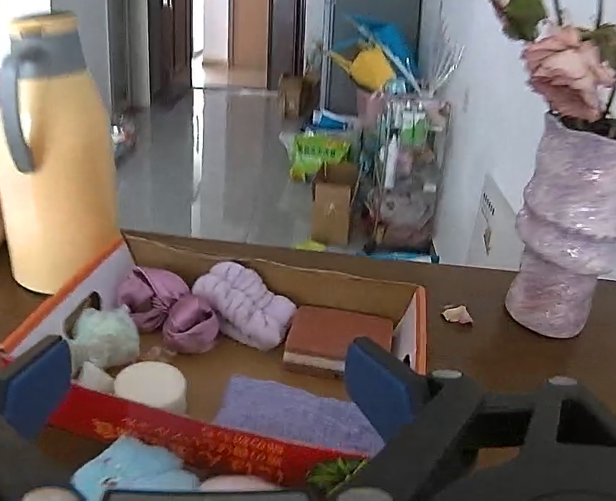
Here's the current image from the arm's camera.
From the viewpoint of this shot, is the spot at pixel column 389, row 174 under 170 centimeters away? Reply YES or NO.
NO
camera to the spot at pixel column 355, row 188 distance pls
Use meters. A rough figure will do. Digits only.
2.24
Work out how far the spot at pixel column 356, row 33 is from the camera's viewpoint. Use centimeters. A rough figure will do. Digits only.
276
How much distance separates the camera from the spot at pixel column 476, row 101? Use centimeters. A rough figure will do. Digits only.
170
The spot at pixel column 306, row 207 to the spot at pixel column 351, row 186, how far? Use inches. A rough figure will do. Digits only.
20
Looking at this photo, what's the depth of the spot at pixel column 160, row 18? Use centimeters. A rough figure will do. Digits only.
376
